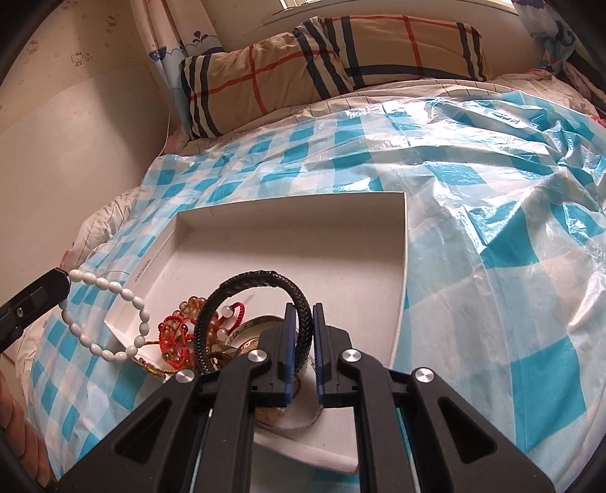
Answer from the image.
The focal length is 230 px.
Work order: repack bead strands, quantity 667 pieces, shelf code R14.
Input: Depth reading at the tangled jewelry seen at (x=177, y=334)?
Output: 177mm.
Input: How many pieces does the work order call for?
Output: 667 pieces
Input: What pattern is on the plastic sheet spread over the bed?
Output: It has a blue and white checkered pattern.
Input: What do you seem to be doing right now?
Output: I seem to be picking up or sorting bracelets and other jewelry at a white box.
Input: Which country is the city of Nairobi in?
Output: Kenya
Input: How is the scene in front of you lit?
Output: It looks lit by daylight, with shiny reflections on the plastic sheet.
